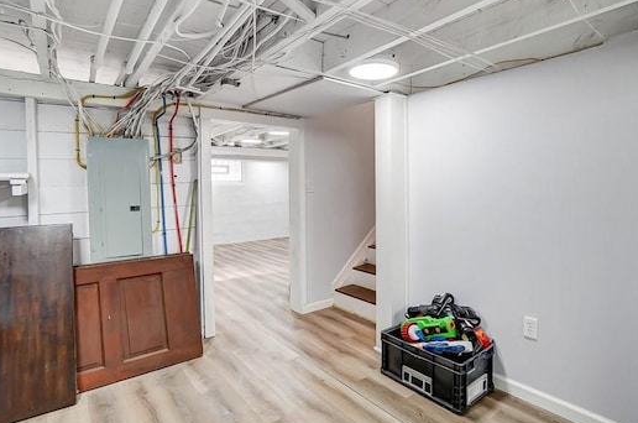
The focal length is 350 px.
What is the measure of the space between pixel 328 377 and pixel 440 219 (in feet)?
4.49

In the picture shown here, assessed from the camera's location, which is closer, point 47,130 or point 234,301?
point 47,130

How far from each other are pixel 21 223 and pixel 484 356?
3.13 meters

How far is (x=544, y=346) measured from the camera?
1.96 metres

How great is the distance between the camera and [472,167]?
2.22 meters

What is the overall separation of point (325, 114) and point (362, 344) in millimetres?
2212

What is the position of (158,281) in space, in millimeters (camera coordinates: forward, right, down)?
(2791, -1220, 531)

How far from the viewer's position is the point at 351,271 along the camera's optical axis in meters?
4.03

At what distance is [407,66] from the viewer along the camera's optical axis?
2.23m

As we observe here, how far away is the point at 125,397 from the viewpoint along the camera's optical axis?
2.34m

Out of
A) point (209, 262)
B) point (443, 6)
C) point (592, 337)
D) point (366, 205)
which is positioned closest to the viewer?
point (443, 6)

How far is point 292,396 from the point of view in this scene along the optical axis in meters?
2.26

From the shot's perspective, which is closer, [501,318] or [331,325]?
[501,318]

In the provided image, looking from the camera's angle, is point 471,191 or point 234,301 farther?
point 234,301

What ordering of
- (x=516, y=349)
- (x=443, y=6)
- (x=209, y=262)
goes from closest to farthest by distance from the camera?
(x=443, y=6)
(x=516, y=349)
(x=209, y=262)

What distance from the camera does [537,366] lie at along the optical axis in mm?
2005

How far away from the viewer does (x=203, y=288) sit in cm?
314

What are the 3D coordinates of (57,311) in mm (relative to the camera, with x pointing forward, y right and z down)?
(2355, -1647, 625)

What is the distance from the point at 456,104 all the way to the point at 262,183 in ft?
23.4

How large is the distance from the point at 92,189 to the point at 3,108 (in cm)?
71

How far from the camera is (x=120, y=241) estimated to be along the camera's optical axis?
2.67 meters

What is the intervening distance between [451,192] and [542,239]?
2.09 feet

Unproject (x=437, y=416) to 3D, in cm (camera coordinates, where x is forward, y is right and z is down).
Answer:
(199, 69, 117)
